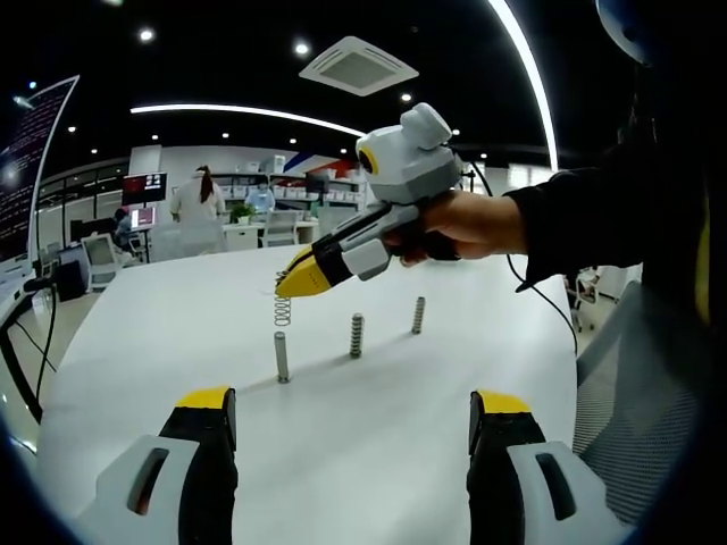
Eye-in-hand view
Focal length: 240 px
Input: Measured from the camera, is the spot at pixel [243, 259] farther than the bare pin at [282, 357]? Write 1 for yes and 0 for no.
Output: 1
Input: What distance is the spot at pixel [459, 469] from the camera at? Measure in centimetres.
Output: 13.5 cm
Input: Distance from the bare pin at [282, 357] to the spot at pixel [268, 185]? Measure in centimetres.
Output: 551.0 cm
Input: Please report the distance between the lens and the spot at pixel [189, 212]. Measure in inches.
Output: 71.3 in
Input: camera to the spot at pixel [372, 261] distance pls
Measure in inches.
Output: 6.9 in
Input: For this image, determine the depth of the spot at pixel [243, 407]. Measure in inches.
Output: 7.6 in
